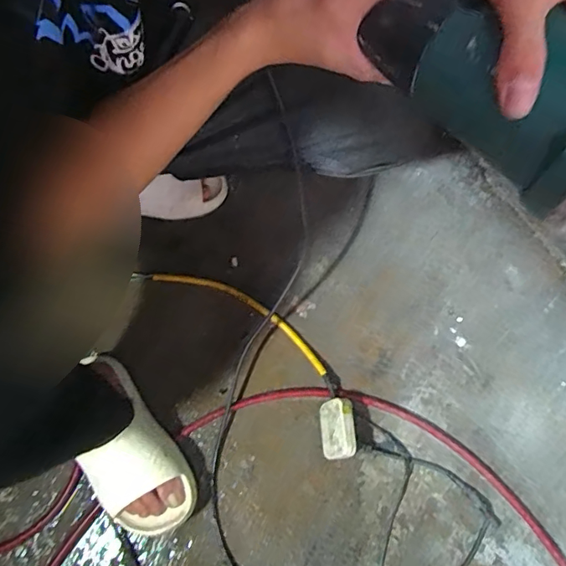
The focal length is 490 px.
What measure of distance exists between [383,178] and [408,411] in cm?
39.6

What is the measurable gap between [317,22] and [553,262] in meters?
0.688

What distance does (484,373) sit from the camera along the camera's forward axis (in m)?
0.778

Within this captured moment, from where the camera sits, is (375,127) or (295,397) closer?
(375,127)

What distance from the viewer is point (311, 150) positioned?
1.926 ft

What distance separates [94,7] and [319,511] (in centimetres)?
67.7

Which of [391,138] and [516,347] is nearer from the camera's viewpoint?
[391,138]

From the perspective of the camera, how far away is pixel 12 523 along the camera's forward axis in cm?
70.9

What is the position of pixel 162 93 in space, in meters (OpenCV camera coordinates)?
(-0.091, -0.143, 0.372)

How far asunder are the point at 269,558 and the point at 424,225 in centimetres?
57.7

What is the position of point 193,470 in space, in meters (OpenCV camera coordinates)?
(-0.130, 0.273, 0.718)

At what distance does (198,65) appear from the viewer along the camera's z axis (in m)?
0.357

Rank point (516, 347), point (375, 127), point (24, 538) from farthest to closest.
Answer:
1. point (516, 347)
2. point (24, 538)
3. point (375, 127)

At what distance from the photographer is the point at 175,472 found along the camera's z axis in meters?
0.665

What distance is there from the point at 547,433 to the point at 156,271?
0.662 metres

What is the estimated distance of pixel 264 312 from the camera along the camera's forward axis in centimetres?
79.4

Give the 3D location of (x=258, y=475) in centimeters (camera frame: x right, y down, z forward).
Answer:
(-3.7, 28.8, 73.6)

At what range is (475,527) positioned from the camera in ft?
2.361

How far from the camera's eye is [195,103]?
1.216 ft

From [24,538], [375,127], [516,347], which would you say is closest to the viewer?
[375,127]

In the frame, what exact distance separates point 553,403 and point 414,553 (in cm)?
31.1

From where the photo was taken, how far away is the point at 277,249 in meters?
0.827
